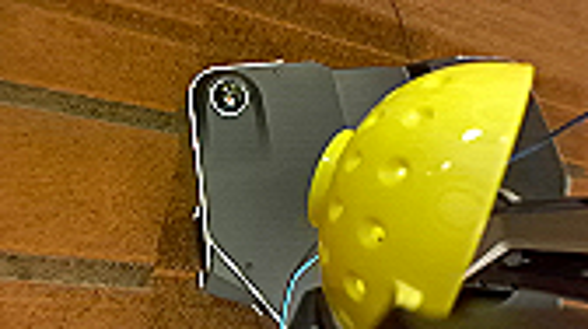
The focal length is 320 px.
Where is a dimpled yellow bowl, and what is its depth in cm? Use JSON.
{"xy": [421, 190], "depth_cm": 7.3}
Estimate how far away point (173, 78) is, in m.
0.720
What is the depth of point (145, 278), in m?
0.646
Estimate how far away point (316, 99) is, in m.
0.516
